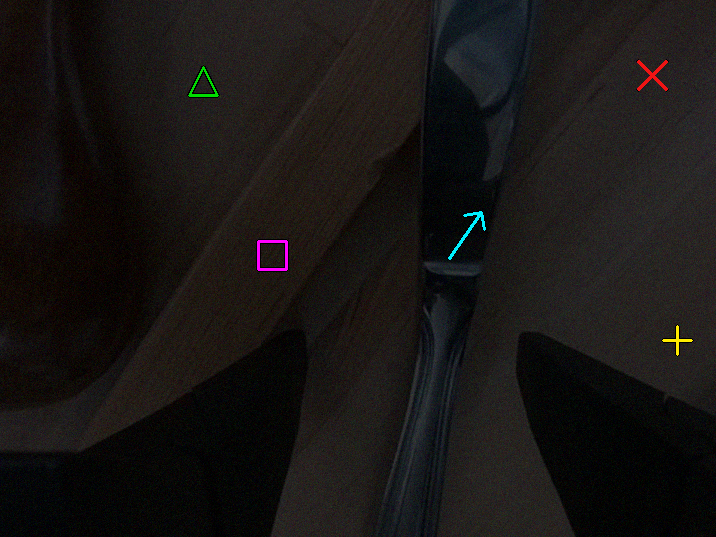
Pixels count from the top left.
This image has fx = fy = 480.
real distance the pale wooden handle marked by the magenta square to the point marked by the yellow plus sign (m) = 0.096
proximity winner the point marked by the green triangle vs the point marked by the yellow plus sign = point marked by the green triangle
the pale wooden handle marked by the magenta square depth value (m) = 0.089
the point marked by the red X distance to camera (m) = 0.095
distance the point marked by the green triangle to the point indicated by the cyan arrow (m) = 0.056
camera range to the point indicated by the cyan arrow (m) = 0.084
